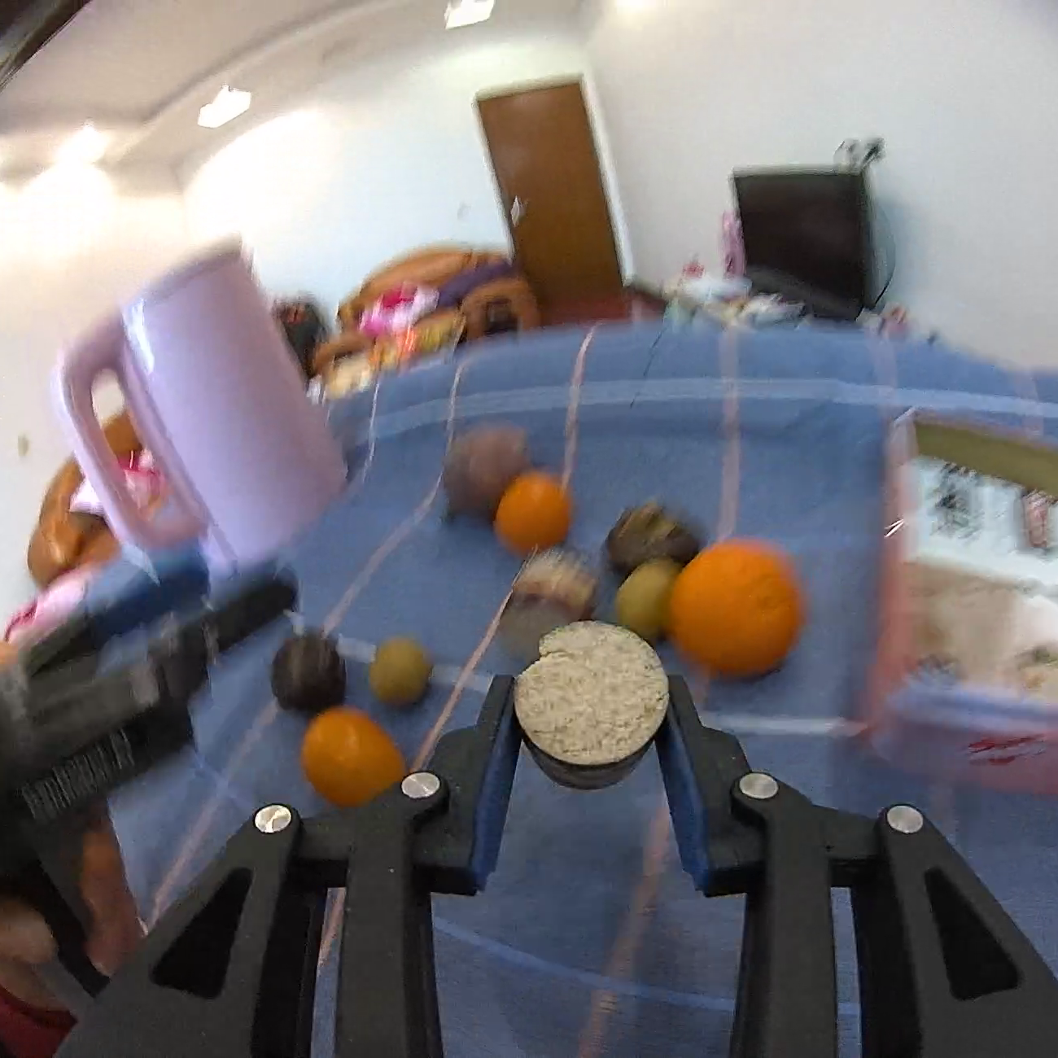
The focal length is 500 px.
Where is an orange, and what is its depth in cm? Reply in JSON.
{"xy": [733, 604], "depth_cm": 15.5}
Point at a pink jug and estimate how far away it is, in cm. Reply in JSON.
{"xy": [245, 453], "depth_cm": 27.5}
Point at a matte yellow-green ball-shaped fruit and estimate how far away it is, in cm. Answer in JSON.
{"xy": [399, 670], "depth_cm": 18.1}
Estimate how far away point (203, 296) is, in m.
0.212
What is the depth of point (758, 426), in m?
0.246
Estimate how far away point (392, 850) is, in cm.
5.8
